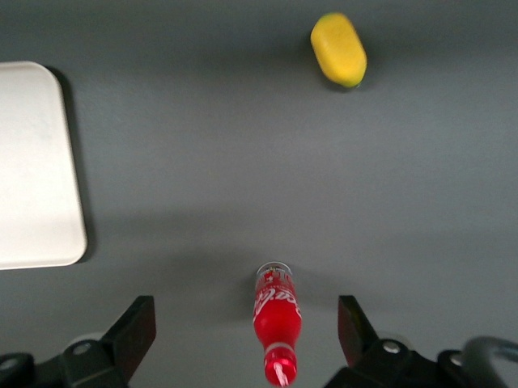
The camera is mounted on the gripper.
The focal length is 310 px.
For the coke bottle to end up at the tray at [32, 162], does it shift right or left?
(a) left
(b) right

(a)

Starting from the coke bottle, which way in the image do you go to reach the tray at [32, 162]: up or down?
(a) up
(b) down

(a)

